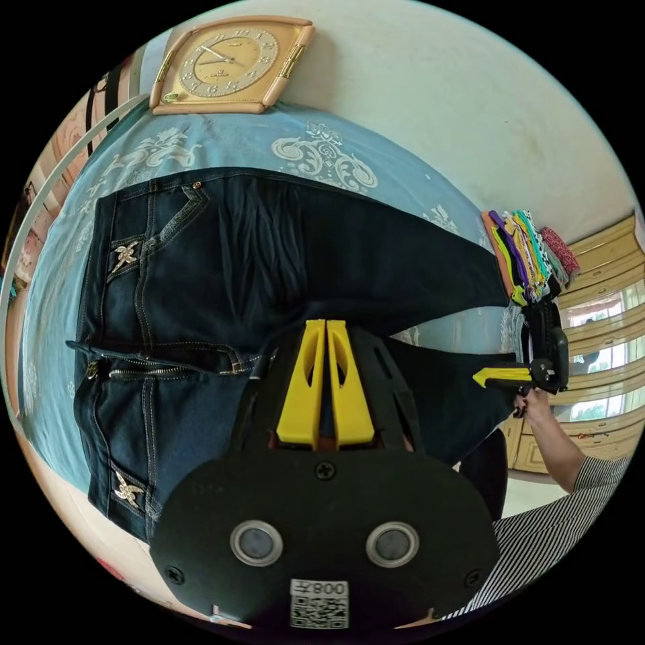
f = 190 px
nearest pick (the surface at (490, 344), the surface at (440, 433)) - The surface at (440, 433)
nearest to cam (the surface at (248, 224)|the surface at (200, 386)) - The surface at (200, 386)
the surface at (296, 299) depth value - 11.5 inches
